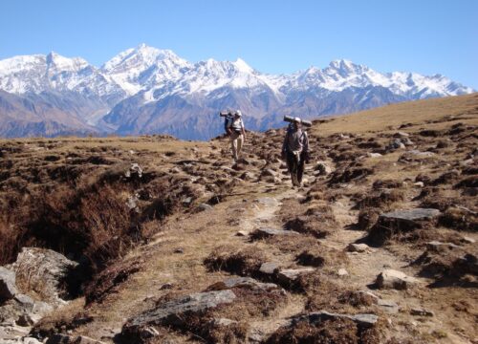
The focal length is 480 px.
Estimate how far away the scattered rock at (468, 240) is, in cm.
1014.1
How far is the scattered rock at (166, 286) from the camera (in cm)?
978.1
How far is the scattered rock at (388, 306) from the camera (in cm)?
775.0
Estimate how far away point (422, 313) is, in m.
7.49
